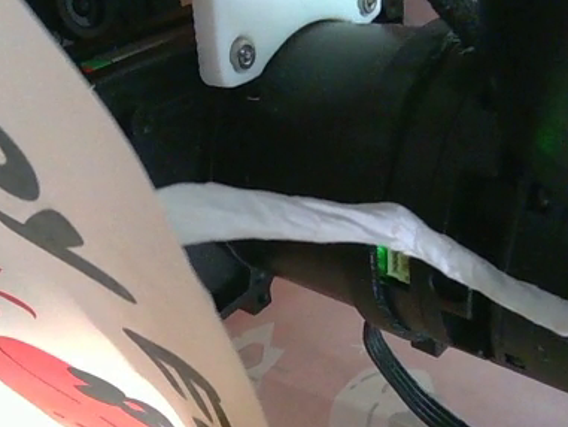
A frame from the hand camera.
I want to know how far the point at column 336, row 106 is from the camera. In inches, please. Format: JSON
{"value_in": 3.9}
Between the point at column 540, row 244 and the point at column 182, row 45, which is further from where the shot was taken? Format: JSON
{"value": "point at column 182, row 45"}
Distance from camera to the point at column 273, row 136: does it exceed 2 in? Format: JSON
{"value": true}
How far away does the point at column 267, row 66 sit from the point where this was shot (inches)? Format: JSON
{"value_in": 4.4}
What is the distance between the camera and the point at column 236, row 47 (inches)? Format: JSON
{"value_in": 4.1}
What's the z-distance of the point at column 316, row 282 from the camera (inches)? Format: JSON
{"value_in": 4.6}
Find the real distance, not the image one, between the point at column 336, row 106 and the point at column 540, row 244. In inches, please. Format: JSON
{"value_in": 1.5}
